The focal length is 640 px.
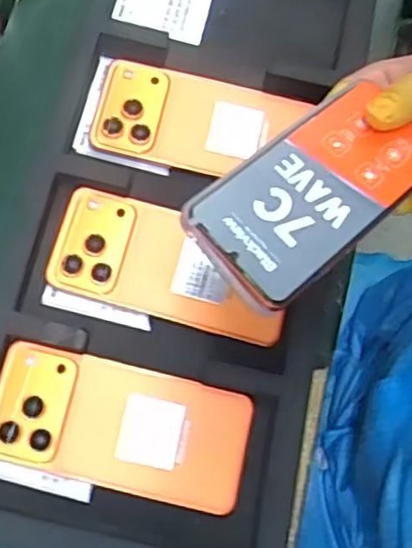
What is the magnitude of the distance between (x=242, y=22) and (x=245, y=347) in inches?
10.42

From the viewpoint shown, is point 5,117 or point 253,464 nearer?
point 253,464

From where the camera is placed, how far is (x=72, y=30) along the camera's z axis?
573 millimetres

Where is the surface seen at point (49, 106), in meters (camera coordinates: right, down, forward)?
(-0.139, -0.149, 0.560)

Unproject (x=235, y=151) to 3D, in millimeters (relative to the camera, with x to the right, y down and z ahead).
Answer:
(22, -91, 472)

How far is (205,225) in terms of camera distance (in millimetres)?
349

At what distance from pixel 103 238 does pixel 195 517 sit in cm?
19.1

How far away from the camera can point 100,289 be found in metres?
0.432

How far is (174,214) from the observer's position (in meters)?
0.451

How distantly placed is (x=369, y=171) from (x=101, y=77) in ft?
0.725

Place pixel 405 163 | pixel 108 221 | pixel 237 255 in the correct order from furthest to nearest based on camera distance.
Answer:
pixel 108 221
pixel 405 163
pixel 237 255

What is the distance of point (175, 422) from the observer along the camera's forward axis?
0.413 metres

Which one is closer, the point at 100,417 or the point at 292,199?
the point at 292,199

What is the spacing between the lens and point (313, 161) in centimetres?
38.1

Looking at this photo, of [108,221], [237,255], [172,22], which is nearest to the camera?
[237,255]

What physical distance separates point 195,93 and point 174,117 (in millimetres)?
28

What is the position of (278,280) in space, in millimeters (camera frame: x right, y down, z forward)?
(39, 3, 346)

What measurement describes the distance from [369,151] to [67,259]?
207 mm

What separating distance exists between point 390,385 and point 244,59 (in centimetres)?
26.5

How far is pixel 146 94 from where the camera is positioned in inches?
18.70

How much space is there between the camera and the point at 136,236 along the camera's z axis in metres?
0.443

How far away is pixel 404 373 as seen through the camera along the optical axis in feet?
1.418

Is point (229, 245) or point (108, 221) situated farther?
point (108, 221)
